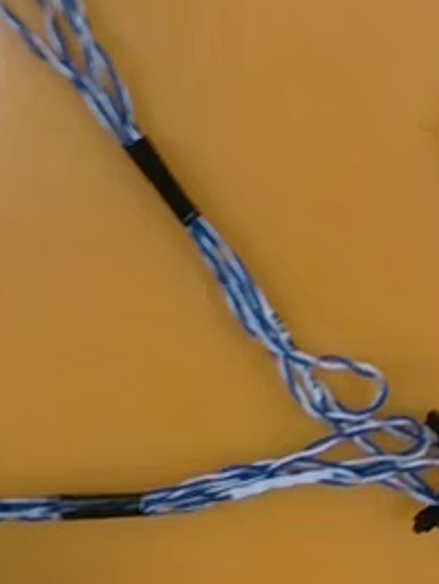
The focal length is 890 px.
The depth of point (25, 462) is 20.4 cm.
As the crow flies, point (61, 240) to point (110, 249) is 1.1 cm.
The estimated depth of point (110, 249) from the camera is 19.6 cm.
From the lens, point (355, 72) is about 18.6 cm away.
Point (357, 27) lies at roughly 18.5 cm from the camera.
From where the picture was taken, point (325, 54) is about 18.7 cm away.
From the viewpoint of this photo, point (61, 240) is 19.7 cm away.
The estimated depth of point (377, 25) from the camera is 18.5 cm.
